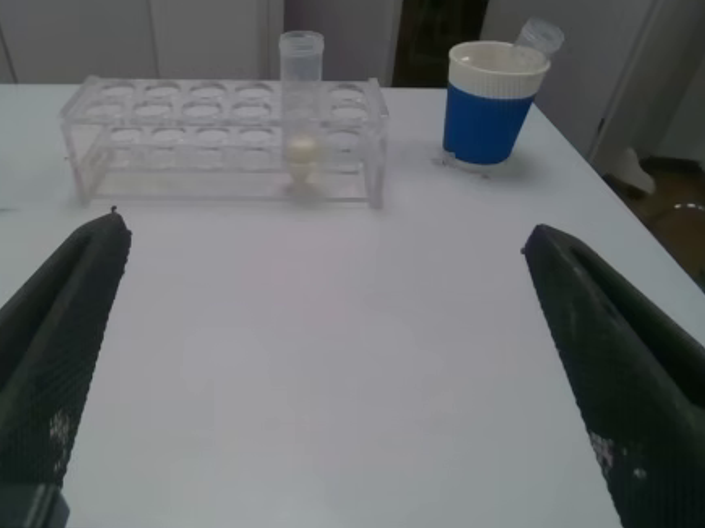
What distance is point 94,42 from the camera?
4.088ft

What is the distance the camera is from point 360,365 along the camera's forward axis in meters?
0.30

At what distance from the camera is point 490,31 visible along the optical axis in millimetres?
1503

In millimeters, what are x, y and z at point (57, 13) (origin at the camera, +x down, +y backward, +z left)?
(-617, -1197, 722)

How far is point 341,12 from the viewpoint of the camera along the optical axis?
1167 mm

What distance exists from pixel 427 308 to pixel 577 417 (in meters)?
0.10

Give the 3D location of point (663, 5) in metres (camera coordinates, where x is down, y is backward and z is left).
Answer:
(-0.653, -1.423, -0.778)

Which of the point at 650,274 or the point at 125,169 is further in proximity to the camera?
the point at 125,169

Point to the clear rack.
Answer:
(222, 138)

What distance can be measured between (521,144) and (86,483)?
0.46 meters

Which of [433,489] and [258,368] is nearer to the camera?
[433,489]

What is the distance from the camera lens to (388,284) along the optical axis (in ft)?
1.15

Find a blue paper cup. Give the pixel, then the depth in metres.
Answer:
[493, 107], 0.430 metres

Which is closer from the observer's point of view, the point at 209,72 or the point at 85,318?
the point at 85,318

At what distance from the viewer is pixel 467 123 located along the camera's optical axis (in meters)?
0.45

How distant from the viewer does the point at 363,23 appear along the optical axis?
1174mm

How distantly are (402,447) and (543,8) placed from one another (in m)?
1.49

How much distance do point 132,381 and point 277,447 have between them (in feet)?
0.29

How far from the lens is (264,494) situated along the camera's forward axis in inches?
9.26
